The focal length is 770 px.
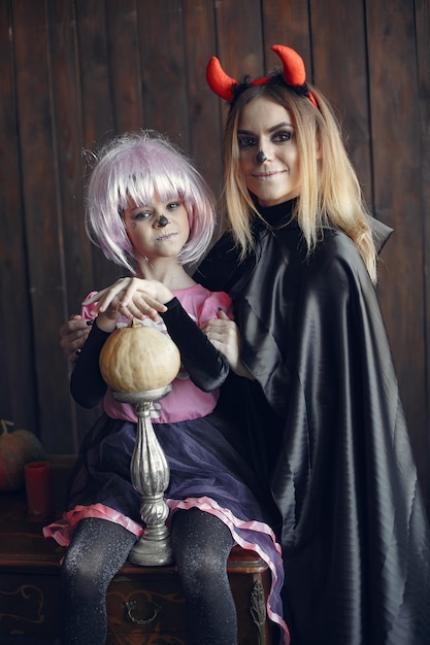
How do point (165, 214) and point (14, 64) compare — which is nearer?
point (165, 214)

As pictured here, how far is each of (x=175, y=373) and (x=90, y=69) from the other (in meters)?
1.41

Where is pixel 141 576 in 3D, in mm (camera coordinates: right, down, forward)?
(-146, 506, 1539)

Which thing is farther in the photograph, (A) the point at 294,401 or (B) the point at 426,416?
(B) the point at 426,416

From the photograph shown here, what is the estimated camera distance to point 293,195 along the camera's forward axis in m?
1.75

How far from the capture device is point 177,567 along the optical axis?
1.47 m

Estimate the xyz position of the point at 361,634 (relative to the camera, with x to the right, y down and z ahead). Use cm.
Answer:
(30, 64, 158)

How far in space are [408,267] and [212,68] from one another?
1.01 meters

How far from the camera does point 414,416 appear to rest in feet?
8.24

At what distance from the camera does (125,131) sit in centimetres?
251

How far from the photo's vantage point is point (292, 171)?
5.60 feet

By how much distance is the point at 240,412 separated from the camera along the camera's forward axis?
5.91 ft

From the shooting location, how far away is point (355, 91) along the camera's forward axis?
2.38 metres

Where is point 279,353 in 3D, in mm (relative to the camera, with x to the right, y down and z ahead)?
(139, 67, 1653)

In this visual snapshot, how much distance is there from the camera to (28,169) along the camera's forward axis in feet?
8.55

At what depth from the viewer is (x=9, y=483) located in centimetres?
201

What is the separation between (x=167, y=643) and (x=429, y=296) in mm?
1394

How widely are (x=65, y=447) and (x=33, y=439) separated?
0.59 metres

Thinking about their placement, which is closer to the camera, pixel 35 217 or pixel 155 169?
pixel 155 169

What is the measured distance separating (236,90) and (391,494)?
0.95 metres

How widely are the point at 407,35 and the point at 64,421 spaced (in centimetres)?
170
